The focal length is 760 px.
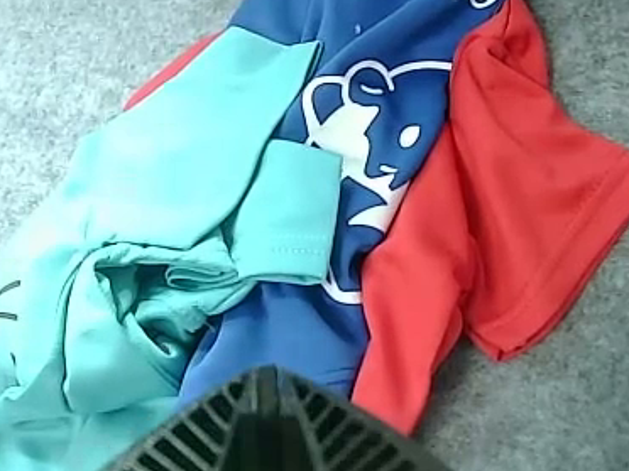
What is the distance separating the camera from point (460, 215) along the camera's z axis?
0.30 metres

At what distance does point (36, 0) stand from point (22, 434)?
0.828 ft

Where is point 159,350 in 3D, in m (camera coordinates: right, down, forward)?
(-0.059, 0.044, 0.288)

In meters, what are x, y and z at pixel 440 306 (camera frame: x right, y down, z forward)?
(0.046, 0.026, 0.277)

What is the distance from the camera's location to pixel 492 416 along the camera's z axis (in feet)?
0.95

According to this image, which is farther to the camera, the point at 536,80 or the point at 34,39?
the point at 34,39

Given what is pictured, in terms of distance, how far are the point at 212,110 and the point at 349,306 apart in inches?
4.29

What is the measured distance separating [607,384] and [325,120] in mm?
151

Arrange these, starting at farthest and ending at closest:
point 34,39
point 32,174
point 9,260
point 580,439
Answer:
point 34,39 → point 32,174 → point 9,260 → point 580,439

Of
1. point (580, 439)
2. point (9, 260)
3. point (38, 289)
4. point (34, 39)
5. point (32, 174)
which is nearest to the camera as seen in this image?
point (580, 439)

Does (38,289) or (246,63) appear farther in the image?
(246,63)

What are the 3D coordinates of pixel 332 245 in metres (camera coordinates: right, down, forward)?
(0.007, 0.004, 0.294)

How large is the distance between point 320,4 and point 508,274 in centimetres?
14.7

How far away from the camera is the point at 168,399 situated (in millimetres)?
294

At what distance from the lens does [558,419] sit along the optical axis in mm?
282

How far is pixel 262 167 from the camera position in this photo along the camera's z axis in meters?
0.31

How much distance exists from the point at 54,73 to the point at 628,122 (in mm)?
292

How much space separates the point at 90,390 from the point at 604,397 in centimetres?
19.2

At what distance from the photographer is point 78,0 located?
0.43 metres

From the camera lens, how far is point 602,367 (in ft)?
0.94

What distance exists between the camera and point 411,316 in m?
0.28

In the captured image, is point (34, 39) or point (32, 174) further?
point (34, 39)

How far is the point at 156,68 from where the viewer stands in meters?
0.40
